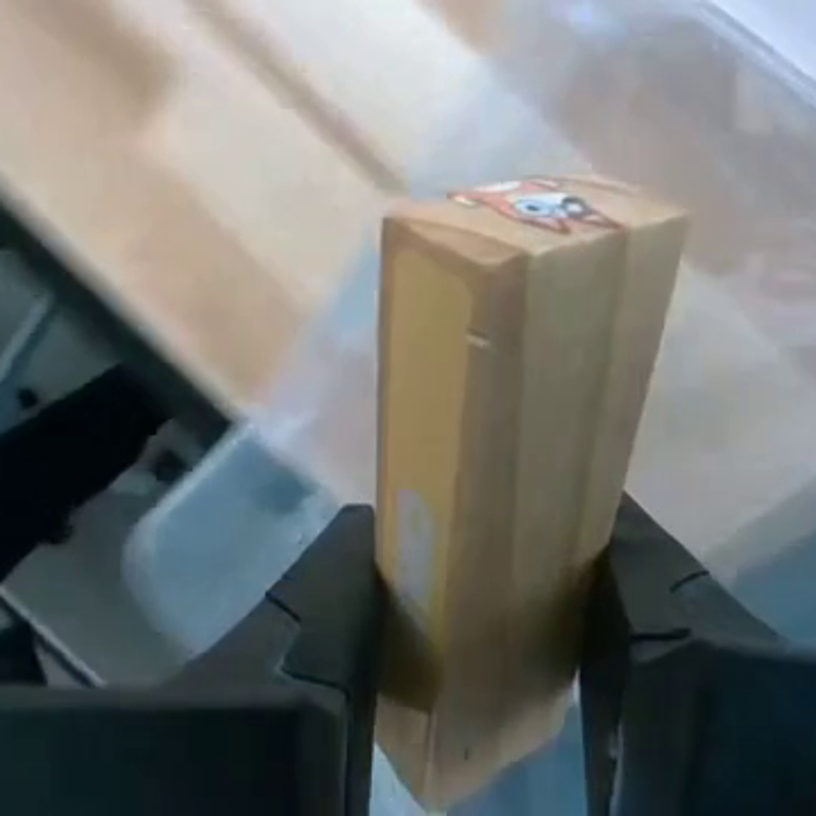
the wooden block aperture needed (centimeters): 2.6
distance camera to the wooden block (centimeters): 6.1
